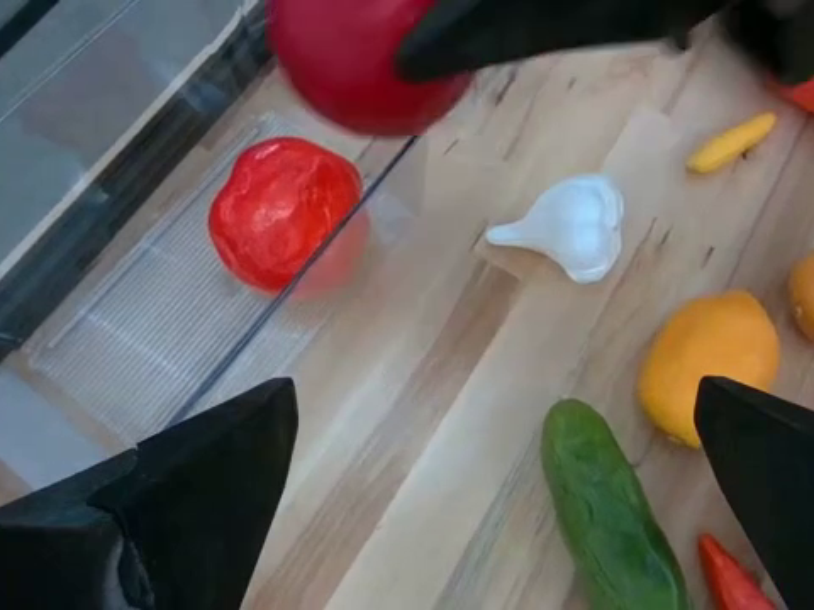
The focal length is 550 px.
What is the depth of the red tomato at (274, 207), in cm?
27.1
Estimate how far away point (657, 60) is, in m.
0.37
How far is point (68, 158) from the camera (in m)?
0.30
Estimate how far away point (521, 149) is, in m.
0.34
